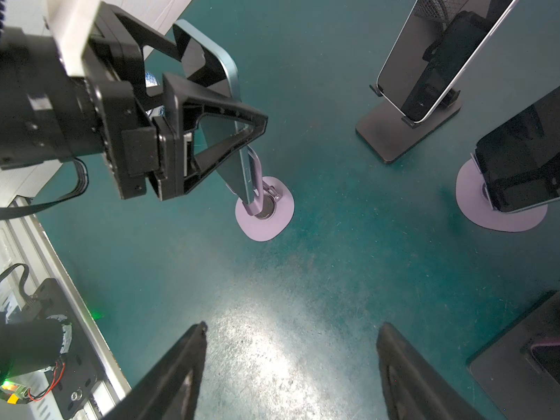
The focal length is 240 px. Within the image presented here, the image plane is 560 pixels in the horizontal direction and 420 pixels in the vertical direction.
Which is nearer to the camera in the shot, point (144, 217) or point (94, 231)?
point (144, 217)

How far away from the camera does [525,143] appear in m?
0.177

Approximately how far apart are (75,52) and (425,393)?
0.176m

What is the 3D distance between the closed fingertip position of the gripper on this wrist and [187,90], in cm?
11.7

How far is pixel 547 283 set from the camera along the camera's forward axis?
0.217 m

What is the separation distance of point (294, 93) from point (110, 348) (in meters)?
0.445

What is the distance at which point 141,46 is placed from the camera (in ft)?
0.544

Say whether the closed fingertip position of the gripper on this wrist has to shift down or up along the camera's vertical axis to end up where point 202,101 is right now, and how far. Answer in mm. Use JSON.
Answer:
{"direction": "up", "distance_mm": 100}

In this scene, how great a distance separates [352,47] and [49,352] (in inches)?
23.56

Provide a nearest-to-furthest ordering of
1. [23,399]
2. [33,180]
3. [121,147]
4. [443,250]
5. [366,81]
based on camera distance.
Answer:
1. [121,147]
2. [443,250]
3. [366,81]
4. [23,399]
5. [33,180]

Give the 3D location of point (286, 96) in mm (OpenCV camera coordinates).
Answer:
(12, -171, 370)

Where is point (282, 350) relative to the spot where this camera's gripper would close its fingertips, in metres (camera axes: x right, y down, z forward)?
(0.000, 0.104, 0.182)

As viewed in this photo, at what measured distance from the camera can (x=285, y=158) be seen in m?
0.341

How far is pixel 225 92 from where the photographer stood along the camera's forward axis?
16.0 cm

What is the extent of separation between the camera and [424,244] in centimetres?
25.8

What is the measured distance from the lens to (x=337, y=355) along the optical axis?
0.847ft

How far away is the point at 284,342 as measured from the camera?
0.279 m

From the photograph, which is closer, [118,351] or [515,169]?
[515,169]

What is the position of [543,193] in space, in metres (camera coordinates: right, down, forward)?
(0.200, -0.012, 0.168)

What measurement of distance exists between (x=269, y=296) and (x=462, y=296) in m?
0.210

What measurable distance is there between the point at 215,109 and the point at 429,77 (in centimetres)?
20.7

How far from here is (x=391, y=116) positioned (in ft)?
0.986

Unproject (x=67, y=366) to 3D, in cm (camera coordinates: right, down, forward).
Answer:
(-30.1, 20.7, 35.5)

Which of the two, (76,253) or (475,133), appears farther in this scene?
(76,253)

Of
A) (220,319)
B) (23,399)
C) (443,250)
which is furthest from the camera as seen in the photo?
(23,399)

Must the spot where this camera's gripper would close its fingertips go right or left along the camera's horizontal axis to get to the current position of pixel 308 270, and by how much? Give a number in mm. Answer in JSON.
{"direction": "right", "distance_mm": 33}

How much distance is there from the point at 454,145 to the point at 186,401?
1.103ft
